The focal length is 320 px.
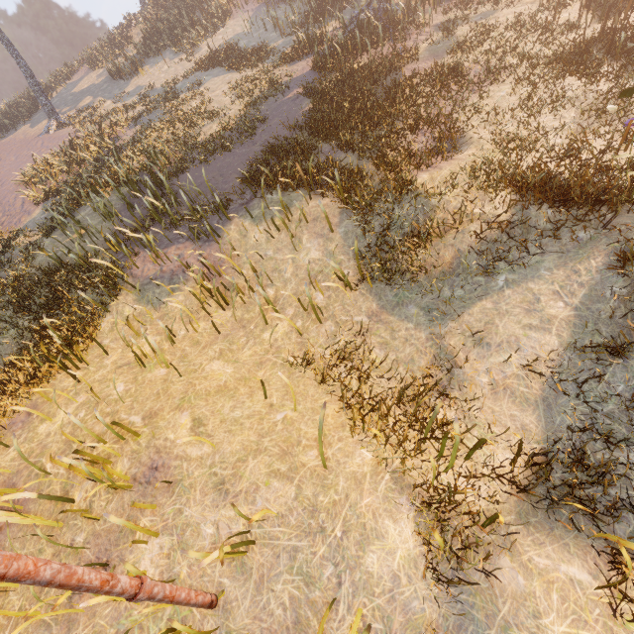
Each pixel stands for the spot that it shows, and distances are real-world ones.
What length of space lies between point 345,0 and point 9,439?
80.5ft

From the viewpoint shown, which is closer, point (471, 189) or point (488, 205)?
point (488, 205)

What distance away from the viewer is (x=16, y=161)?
21984 millimetres

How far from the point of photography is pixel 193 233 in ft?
31.0

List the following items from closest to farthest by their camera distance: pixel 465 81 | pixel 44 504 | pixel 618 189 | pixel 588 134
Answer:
pixel 44 504
pixel 618 189
pixel 588 134
pixel 465 81

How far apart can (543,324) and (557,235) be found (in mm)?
1775

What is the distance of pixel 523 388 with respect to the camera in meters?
5.33

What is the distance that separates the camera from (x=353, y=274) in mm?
7887

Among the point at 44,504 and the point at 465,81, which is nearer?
the point at 44,504

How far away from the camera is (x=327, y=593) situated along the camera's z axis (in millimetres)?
3912

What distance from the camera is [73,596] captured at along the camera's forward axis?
4391 mm

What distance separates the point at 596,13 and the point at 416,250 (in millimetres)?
10450

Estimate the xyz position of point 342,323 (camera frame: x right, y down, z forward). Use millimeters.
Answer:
(582, 148, 7309)

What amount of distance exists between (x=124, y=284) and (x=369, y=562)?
9.36 m

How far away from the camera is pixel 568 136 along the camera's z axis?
26.4 ft

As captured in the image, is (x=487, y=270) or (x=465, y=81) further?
(x=465, y=81)

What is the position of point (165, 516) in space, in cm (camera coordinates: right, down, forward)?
(-228, 302, 479)

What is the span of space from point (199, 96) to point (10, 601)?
861 inches

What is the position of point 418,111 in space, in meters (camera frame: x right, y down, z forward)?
(3.09, -6.25, 9.64)

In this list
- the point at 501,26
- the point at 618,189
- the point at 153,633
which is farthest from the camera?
the point at 501,26

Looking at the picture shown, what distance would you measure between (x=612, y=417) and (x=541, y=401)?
89 centimetres

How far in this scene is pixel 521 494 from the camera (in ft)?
14.6

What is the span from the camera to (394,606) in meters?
3.68
